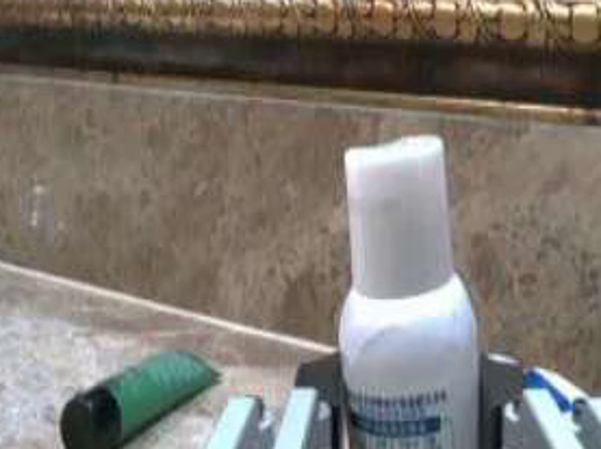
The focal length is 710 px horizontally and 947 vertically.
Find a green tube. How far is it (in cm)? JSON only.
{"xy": [118, 408], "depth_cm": 34.7}
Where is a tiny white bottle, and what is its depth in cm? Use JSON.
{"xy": [406, 328], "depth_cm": 19.2}
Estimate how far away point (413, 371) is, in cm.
18.9
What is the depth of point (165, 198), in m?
0.516
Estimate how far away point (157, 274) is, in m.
0.524
